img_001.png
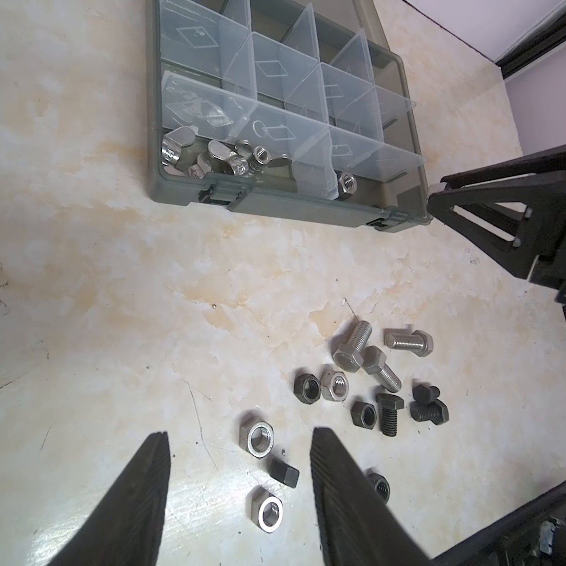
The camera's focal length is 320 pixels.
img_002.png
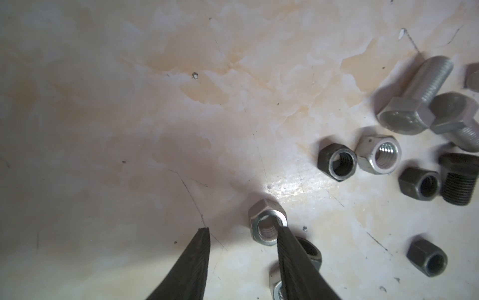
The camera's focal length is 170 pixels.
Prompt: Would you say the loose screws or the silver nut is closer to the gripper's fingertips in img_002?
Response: The silver nut

